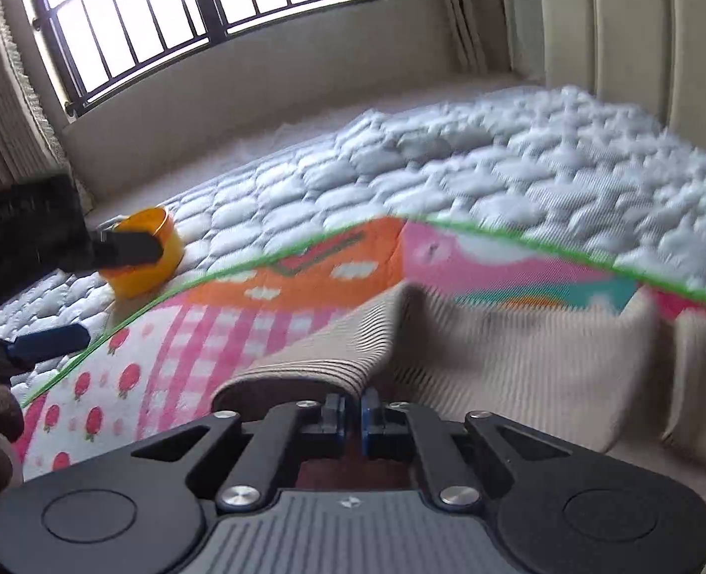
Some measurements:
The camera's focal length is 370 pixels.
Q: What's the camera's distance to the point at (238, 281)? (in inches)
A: 14
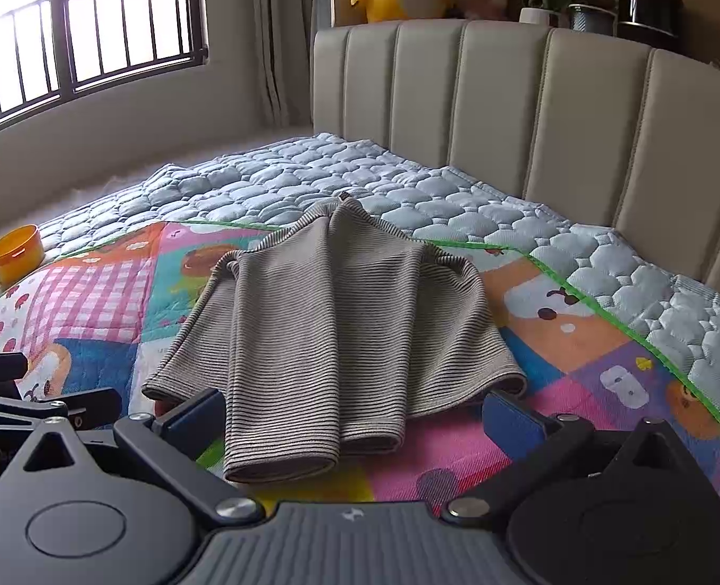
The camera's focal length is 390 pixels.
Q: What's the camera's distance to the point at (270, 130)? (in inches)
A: 67
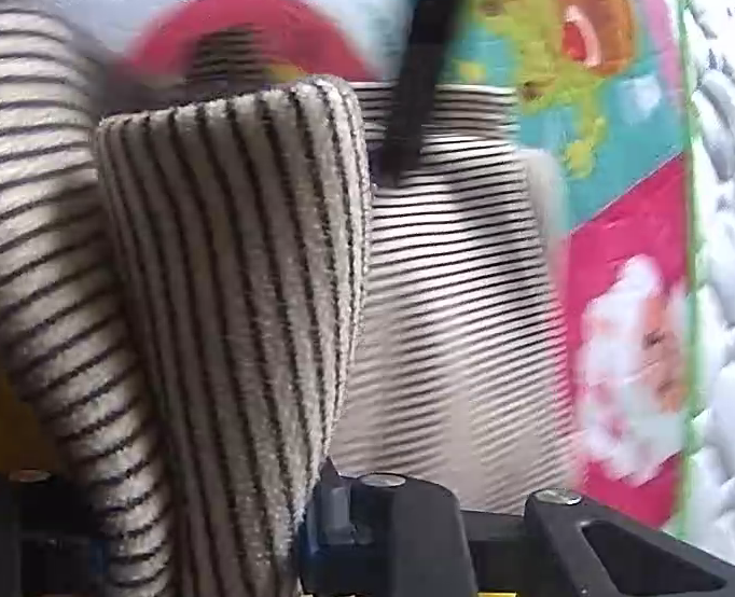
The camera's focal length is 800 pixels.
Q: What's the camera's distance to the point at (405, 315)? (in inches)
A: 11
